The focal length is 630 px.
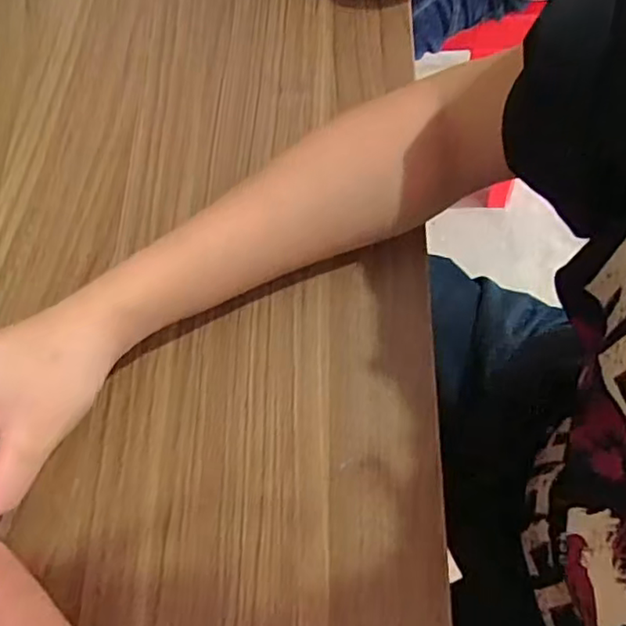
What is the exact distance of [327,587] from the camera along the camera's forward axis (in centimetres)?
30.7

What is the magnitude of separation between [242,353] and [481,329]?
272 millimetres

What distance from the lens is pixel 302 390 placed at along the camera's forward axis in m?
0.345

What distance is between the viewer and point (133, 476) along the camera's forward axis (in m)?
0.326

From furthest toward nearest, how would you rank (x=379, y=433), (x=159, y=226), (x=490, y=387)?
1. (x=490, y=387)
2. (x=159, y=226)
3. (x=379, y=433)

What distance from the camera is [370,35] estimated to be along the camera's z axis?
42.9 cm

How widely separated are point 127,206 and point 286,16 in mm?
182

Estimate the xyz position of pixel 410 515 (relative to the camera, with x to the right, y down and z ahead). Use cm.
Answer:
(4.9, 10.0, 32.0)

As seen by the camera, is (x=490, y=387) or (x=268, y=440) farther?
(x=490, y=387)

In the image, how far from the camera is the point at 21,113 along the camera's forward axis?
412mm

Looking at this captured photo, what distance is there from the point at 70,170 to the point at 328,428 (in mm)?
231

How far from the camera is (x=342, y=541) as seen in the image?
315 millimetres

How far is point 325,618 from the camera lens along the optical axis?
0.993 ft

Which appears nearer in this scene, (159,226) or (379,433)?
(379,433)

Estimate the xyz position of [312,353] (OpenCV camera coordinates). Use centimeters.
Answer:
(0.0, 2.1, 35.3)

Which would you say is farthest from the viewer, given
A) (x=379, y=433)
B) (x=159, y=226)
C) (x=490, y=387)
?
(x=490, y=387)

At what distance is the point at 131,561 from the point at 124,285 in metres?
0.136

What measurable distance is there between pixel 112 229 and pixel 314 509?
20.6cm

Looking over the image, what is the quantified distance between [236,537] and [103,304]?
5.22 inches

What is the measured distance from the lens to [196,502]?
1.060ft

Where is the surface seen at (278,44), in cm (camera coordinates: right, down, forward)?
(-2.4, -18.9, 43.3)

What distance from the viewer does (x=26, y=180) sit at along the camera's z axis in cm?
39.5
